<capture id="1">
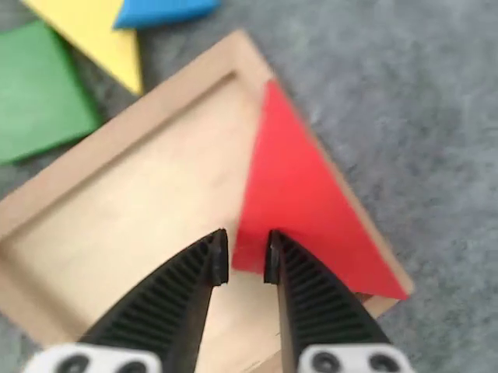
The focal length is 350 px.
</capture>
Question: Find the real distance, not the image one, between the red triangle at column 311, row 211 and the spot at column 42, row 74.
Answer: I get 10.0 centimeters.

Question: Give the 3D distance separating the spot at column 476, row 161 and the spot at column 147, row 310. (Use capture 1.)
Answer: The distance is about 13.2 centimeters.

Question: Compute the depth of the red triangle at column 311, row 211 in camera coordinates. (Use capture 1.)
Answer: Close to 12.8 centimeters.

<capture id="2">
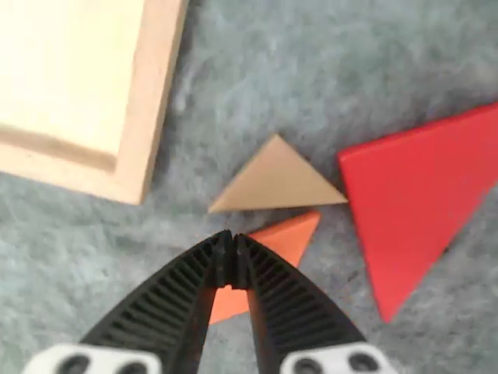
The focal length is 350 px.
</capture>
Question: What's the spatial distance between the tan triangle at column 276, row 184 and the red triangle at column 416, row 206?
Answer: Estimated: 4.8 centimeters.

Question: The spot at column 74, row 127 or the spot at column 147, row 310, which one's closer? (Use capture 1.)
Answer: The spot at column 147, row 310 sits closer.

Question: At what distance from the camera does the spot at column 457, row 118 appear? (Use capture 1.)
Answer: Maybe 13.5 centimeters.

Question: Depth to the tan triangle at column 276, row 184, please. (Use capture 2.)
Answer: Approximately 11.8 centimeters.

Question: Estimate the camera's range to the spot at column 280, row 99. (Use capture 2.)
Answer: Estimated at 11.6 centimeters.

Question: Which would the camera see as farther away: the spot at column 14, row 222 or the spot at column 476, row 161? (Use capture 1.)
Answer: The spot at column 476, row 161, it's more distant.

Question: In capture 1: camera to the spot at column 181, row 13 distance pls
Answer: About 11.3 centimeters from the camera.

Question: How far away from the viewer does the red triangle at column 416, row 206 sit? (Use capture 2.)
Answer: Its depth is about 11.8 centimeters.

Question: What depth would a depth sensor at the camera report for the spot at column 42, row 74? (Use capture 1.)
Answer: The spot at column 42, row 74 sits about 11.1 centimeters away.

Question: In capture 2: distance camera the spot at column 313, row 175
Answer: The camera is 11.6 centimeters from the spot at column 313, row 175.

